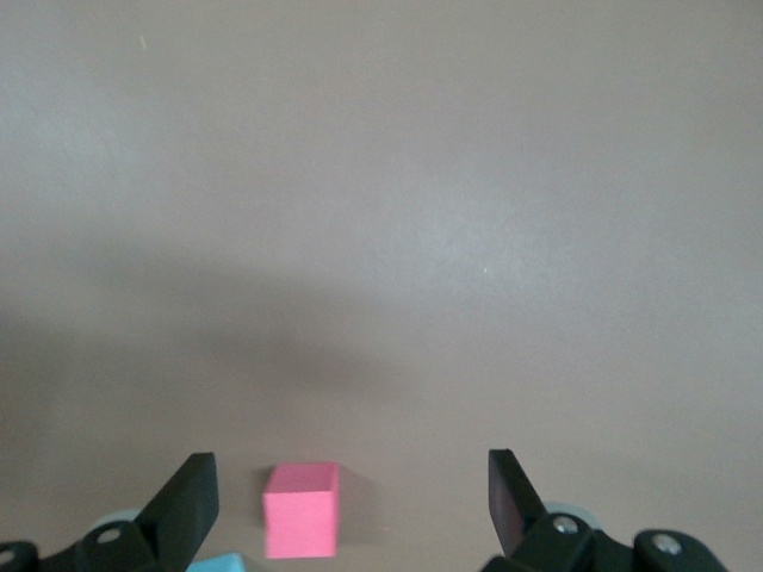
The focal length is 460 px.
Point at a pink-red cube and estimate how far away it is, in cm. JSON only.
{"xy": [301, 497], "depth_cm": 39.8}
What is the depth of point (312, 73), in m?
0.43
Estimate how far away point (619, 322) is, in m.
0.45
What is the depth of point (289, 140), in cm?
43.8
